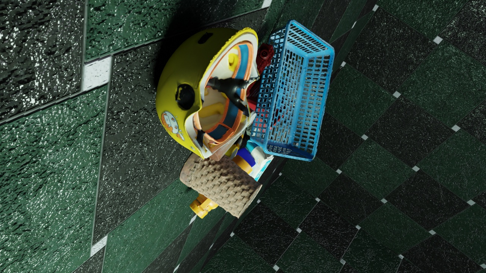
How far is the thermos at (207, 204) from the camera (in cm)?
114.3
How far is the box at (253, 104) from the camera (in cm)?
115.3
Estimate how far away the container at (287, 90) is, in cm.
102.0
